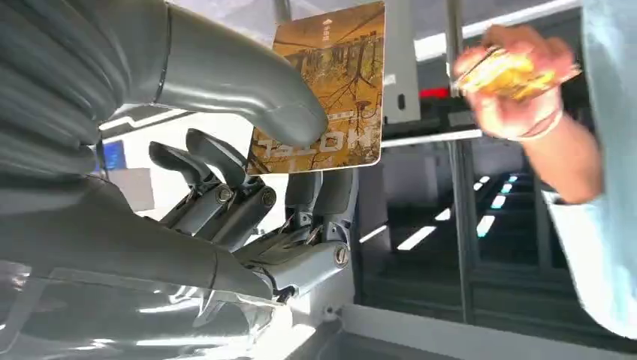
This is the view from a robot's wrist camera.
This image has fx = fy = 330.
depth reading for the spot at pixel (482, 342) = 3.12 m
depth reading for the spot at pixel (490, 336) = 3.09 m
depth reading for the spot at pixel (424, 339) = 3.33 m
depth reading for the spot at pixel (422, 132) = 0.95 m
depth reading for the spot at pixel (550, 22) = 2.77 m
